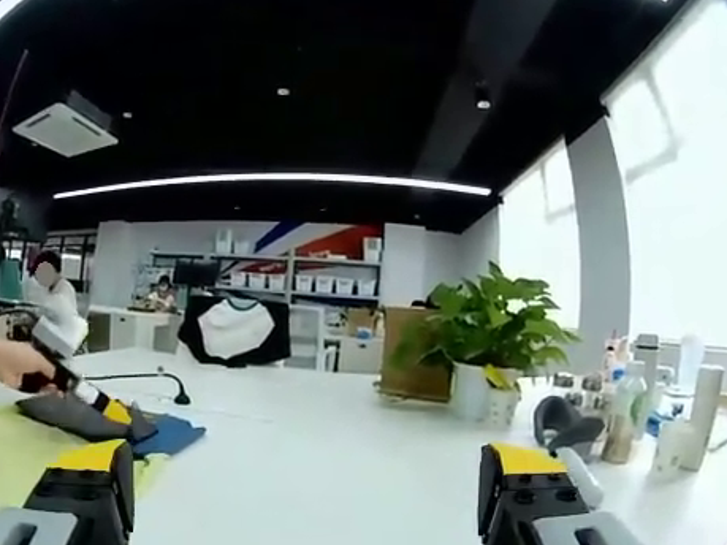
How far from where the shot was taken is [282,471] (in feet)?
1.276

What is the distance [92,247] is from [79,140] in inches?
137.33

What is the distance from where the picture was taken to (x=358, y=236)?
559.0 cm

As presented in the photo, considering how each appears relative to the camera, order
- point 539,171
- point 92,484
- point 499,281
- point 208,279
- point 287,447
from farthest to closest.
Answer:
1. point 208,279
2. point 539,171
3. point 499,281
4. point 287,447
5. point 92,484

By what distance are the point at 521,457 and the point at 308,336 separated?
8.058 feet

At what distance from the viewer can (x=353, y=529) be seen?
0.271 metres

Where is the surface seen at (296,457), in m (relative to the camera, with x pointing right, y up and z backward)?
(-0.092, -0.278, -0.441)

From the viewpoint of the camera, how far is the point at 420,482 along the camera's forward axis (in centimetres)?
39.2

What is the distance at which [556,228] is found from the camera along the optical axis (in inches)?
114.98

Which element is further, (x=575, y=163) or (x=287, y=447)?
(x=575, y=163)

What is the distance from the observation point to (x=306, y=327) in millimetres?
2459

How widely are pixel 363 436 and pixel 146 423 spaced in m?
0.381

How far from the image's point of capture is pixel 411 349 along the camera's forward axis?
2.549ft

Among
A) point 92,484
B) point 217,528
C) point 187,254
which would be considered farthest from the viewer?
point 187,254

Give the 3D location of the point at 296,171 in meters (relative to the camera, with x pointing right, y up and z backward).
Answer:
(-0.797, 1.267, -3.985)

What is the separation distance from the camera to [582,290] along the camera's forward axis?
237.8cm

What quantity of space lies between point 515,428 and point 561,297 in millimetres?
2658

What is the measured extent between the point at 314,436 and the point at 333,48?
8.062 ft

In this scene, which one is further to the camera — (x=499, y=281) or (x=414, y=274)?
(x=414, y=274)

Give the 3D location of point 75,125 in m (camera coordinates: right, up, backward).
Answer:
(-2.610, 1.491, -2.038)

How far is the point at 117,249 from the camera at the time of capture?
4.987 metres

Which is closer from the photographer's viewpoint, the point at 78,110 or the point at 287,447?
the point at 287,447

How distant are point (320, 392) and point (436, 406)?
0.321 m
